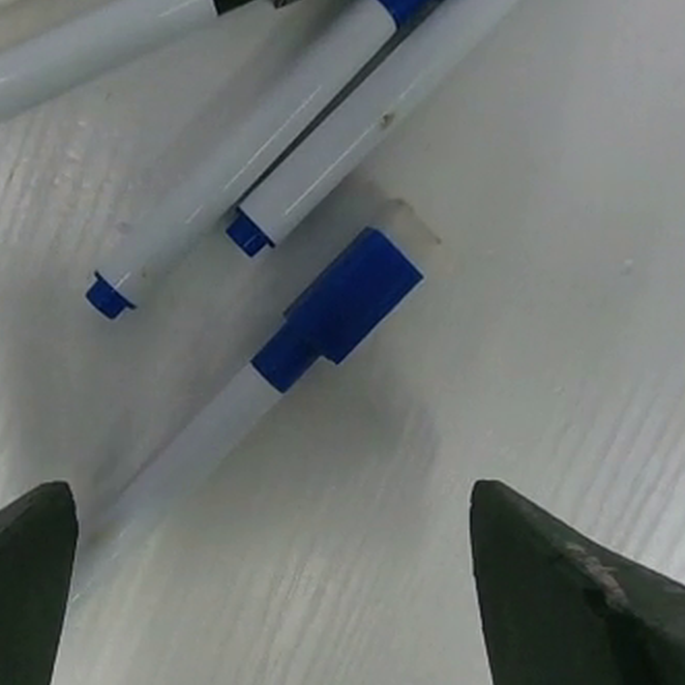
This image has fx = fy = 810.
Query: Approach-axis distance from fingertips to the white pen at (373, 276), please.
Result: 0.027 m
Query: Lateral shift needed to align the end effector with the white pen at (373, 276)?
Result: right by 0.019 m
